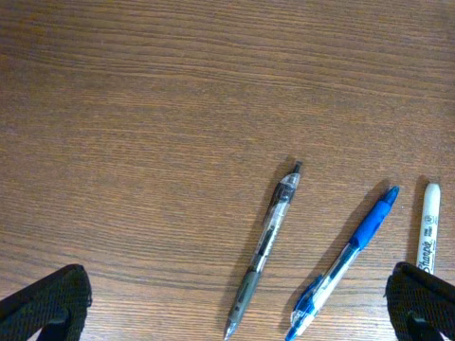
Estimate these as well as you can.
how much do we shift the wrist sideways to center the fingers on the grey pen at <285, 188>
(A) right: 3.3 centimeters (B) left: 3.3 centimeters
A
Measure the sideways offset of the blue pen at <315, 295> from the jaws.
(A) right: 5.5 centimeters (B) left: 5.5 centimeters
A
Tell me whether the blue pen at <315, 295> is above or below the gripper axis in the wrist view, and how far.
(A) up: 11.3 centimeters (B) down: 11.3 centimeters
B
If the gripper moves 6 centimeters in the direction it points, is it still short of the grey pen at <285, 188>, or not?
(A) No (B) Yes
B
